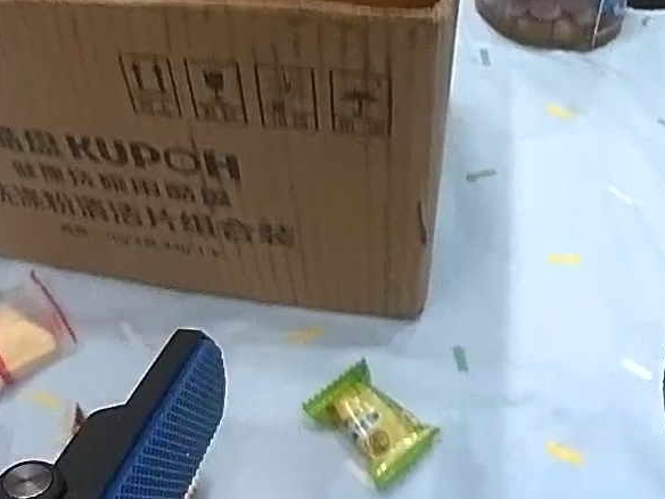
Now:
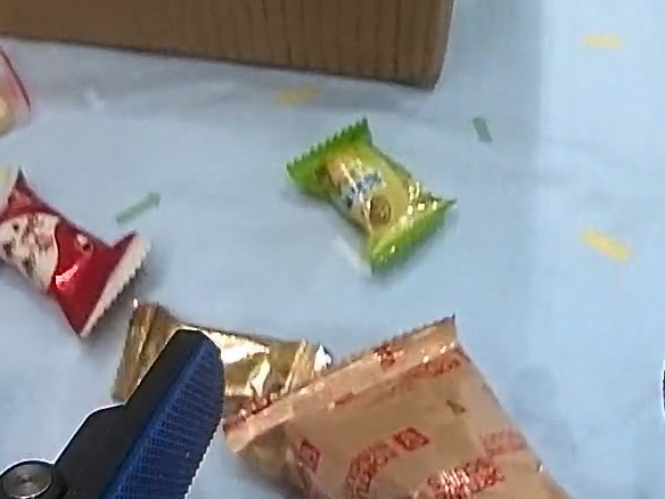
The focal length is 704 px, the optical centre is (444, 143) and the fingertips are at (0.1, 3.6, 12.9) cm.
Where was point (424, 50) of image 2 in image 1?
[409, 296]
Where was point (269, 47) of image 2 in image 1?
[278, 294]
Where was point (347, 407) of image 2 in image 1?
out of view
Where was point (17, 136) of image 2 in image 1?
[66, 364]
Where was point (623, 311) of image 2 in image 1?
out of view
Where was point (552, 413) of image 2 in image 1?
out of view
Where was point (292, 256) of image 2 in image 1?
[311, 475]
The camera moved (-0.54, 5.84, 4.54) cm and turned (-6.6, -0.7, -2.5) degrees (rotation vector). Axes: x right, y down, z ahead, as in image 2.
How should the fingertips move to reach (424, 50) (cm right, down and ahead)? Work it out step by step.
Match in image 1: (409, 296)
Lens distortion: small
Without the rotation = (409, 296) rotated by (6.6, 0.7, 2.5) degrees = (413, 211)
Parallax in y = 211 − 50 = 161 px
Pixels from centre = 211 − 143 = 68 px
Depth = (focal length × move down − pixels from centre × move ahead) / parallax = (704 × 5.84 − 68 × 4.54) / 161 = (4111.36 − 308.72) / 161 = 3802.64 / 161 = 23.6 cm
Right of the camera = (x − centre x) × depth / focal length = (424 − 444) × 23.6 / 704 = -0.7 cm
Down from the camera = (y − centre y) × depth / focal length = (50 − 143) × 23.6 / 704 = -3.1 cm
From the fingertips = (right, down, depth) − fingertips = (-0.7, -3.1, 23.6) − (0.1, 3.6, 12.9) = (-0.8, -6.7, 10.7) cm
Is that point where the fingertips would close? no
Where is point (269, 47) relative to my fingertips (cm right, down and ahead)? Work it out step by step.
Match in image 1: (278, 294)
Lens distortion: small
Without the rotation = (278, 294) rotated by (6.6, 0.7, 2.5) degrees = (285, 204)
Parallax in y = 204 − 47 = 157 px
Pixels from centre = 204 − 143 = 61 px
Depth = (focal length × move down − pixels from centre × move ahead) / parallax = (704 × 5.84 − 61 × 4.54) / 157 = (4111.36 − 276.94) / 157 = 3834.42 / 157 = 24.4 cm
Right of the camera ≈ -6.2 cm
Down from the camera ≈ -3.4 cm
From the fingertips = (right, down, depth) − fingertips = (-6.2, -3.4, 24.4) − (0.1, 3.6, 12.9) = (-6.3, -7.0, 11.5) cm
Is that point where the fingertips would close? no
